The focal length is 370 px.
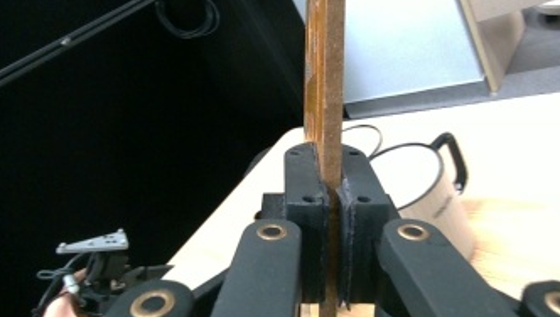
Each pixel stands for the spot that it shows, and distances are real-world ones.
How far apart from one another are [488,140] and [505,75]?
4.587 feet

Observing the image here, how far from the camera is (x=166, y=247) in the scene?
1.52m

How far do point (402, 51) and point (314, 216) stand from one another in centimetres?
172.5

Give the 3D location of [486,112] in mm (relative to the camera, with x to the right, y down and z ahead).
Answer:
(267, -60, 462)

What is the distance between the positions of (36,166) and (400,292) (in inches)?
54.62

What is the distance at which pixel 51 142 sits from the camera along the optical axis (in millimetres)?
1223

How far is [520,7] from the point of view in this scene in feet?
4.17

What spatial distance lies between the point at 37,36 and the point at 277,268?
144.2cm

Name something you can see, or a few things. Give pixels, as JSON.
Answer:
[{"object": "board", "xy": [326, 49]}]

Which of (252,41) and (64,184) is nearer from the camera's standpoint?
(64,184)

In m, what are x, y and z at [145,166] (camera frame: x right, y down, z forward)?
(-0.525, 0.029, 1.455)

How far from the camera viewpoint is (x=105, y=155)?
4.412ft

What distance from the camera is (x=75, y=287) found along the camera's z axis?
42.5 cm

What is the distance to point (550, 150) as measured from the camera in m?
0.36

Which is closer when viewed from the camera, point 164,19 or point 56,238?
point 56,238

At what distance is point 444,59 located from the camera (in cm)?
154.5

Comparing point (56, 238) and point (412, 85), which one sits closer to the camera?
point (56, 238)

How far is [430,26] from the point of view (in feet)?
4.87
